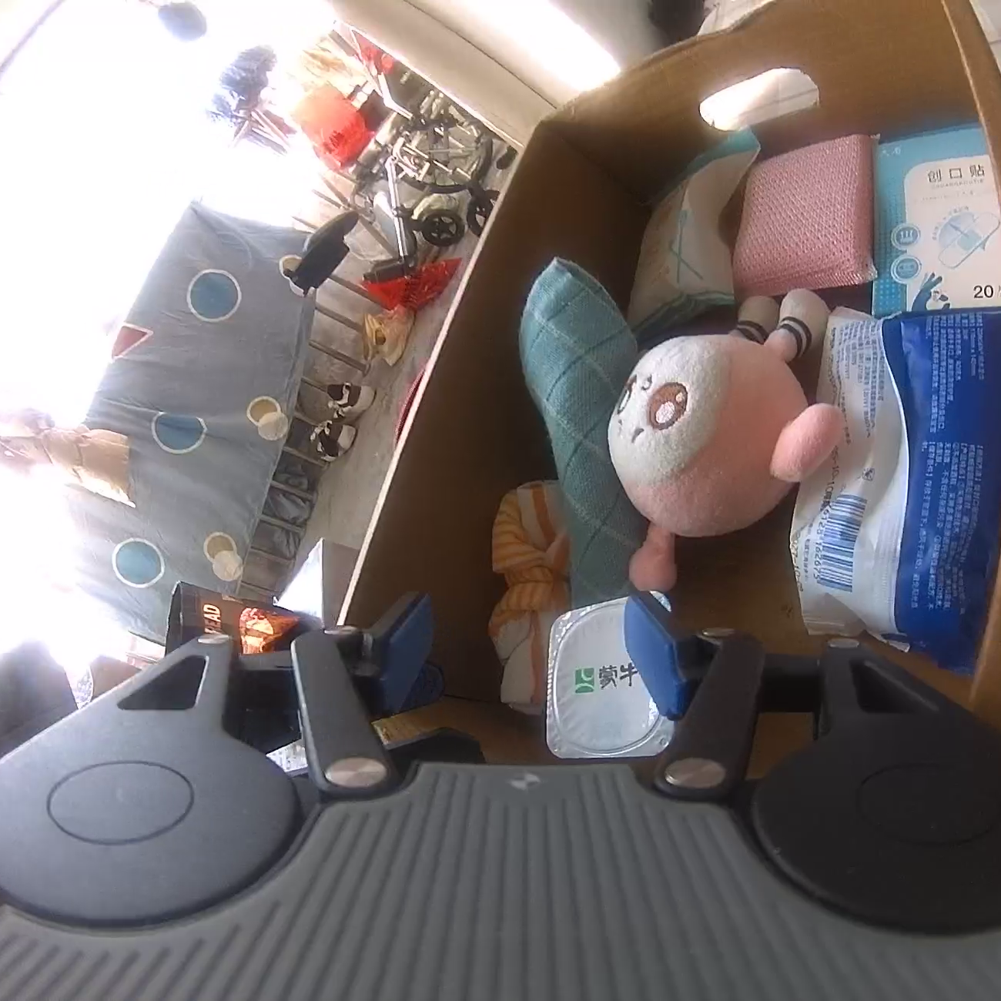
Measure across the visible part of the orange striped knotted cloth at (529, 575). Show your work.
Physical size ~ 13.1 cm
Opposite edges: (524, 713), (534, 481)
Apparent size = sqrt((534 - 524)**2 + (713 - 481)**2) = 232 px
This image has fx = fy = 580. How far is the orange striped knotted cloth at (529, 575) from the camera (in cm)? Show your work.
Depth = focal length * physical size / apparent size = 580 * 13.1 / 232 = 32.8 cm
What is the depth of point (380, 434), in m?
2.05
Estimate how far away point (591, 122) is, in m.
0.34
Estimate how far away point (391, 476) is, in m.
0.31
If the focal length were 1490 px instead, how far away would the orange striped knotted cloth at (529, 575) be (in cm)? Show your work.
Depth = focal length * physical size / apparent size = 1490 * 13.1 / 232 = 84.1 cm
